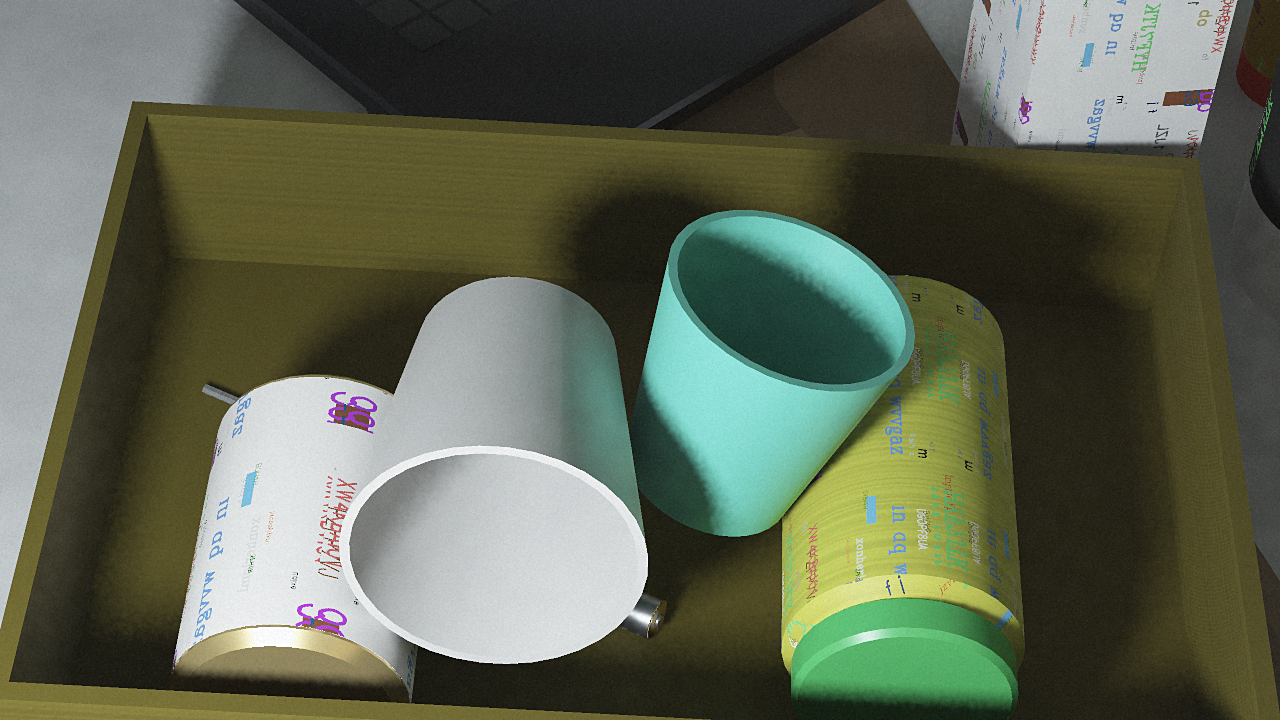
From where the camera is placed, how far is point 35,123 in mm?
1065

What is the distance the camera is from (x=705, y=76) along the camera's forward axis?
3.540 ft

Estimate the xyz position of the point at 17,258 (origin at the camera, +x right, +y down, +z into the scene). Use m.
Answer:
(-0.233, -0.038, 1.014)

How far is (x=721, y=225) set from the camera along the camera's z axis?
2.781 ft

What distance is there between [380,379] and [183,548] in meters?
0.101

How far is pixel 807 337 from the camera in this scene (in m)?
0.872

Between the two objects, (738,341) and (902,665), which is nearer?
(902,665)

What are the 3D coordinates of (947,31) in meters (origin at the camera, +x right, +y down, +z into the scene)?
(0.128, -0.136, 1.123)

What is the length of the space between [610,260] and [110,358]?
0.193 metres

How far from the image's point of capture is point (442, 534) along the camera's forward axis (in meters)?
0.854

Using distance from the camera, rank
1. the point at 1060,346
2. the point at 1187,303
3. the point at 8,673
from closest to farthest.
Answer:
the point at 8,673 < the point at 1187,303 < the point at 1060,346

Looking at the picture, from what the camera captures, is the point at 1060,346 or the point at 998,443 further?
the point at 1060,346

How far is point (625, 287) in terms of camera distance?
1.010 m

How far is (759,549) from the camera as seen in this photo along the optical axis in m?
0.928

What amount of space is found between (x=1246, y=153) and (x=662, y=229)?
25.2 centimetres

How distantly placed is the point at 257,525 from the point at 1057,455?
29.5cm

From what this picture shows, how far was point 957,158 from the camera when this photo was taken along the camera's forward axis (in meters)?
0.959
